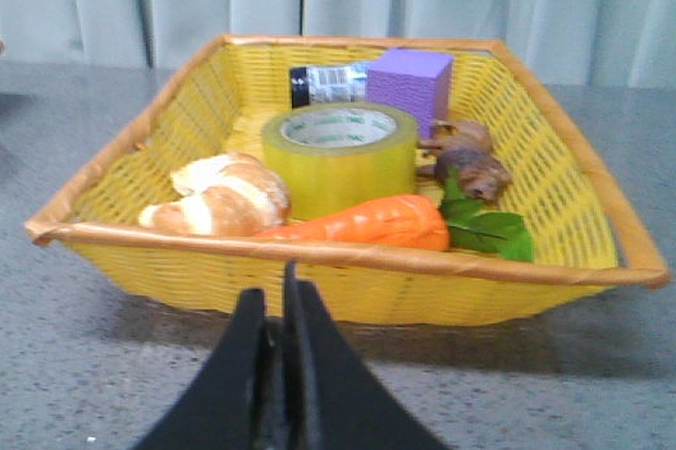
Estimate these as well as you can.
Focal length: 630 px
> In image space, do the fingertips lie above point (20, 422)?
Yes.
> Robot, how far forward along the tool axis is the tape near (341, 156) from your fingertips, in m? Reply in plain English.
To be level with the tape near (341, 156), the gripper must still advance 0.283 m.
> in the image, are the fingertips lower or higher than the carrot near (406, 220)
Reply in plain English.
In the image, the fingertips appear lower than the carrot near (406, 220).
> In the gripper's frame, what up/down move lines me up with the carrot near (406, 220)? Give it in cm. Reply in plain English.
The TCP, moving up or down in the tool frame to center on the carrot near (406, 220), needs to go 8.6 cm down.
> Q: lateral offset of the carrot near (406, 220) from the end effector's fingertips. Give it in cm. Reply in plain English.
I need to move sideways to line up with the carrot near (406, 220), and the move is 7.4 cm right.
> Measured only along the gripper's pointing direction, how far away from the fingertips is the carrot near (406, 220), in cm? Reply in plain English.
The along-axis distance from the fingertips to the carrot near (406, 220) works out to 22.7 cm.
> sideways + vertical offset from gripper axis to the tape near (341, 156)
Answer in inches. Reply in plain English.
The in-plane displacement from the gripper axis to the tape near (341, 156) amounts to 1.7 in right and 2.7 in down.
